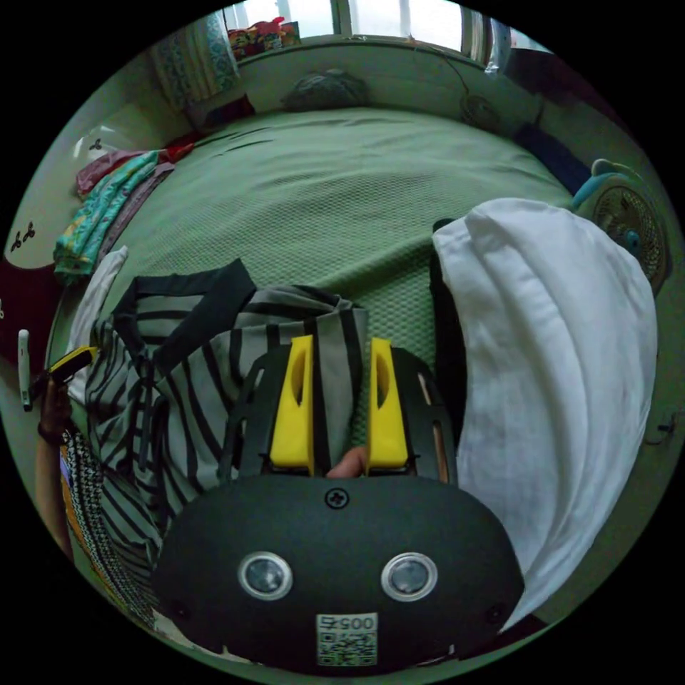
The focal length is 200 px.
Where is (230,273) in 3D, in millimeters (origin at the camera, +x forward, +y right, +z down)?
(215, -143, -92)

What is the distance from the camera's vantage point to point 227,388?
0.180m

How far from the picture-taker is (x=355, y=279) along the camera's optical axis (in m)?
0.210

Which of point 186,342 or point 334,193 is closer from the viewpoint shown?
point 186,342

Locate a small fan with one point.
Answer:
[628,221]

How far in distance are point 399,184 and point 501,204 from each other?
0.250m

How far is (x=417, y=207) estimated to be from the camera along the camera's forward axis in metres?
0.253

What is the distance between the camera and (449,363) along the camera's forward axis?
0.453 ft

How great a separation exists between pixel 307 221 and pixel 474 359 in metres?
0.277

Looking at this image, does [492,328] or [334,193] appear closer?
[492,328]

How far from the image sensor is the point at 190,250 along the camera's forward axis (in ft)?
0.829

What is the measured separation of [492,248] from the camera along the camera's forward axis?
0.091 m

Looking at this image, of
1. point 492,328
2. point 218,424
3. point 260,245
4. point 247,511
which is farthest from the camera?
point 260,245

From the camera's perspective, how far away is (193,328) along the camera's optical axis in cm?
19.9

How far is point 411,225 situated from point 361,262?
0.116 m

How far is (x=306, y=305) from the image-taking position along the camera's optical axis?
0.192m

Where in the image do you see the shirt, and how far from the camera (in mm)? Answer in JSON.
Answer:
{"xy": [185, 357], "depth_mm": 190}

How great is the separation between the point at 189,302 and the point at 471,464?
13.10 inches

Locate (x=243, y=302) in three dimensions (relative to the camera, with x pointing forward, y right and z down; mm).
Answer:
(201, -112, -51)
